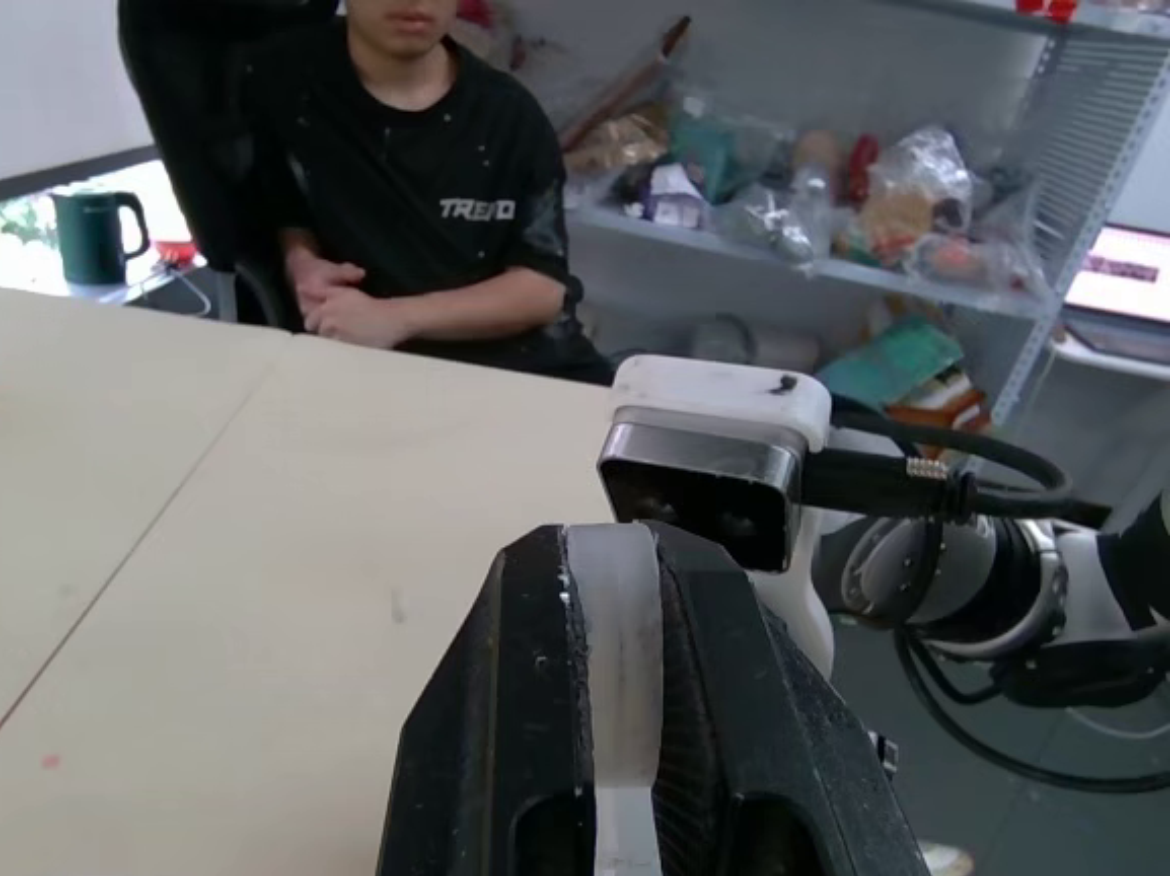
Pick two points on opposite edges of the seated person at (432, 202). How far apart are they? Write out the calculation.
Real span ≈ 40.6 cm
Edge pixels: (265, 243), (565, 171)
Span in pixels = √((565 - 265)² + (243 - 171)²) = 309 px
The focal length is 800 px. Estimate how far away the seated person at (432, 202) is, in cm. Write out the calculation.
Distance = focal length · real span / span in pixels = 800 · 40.6 / 309 = 105.1 cm
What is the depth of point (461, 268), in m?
1.03
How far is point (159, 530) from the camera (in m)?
0.45
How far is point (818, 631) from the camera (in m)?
0.19
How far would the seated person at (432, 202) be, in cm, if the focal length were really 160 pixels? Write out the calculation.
Distance = focal length · real span / span in pixels = 160 · 40.6 / 309 = 21.0 cm
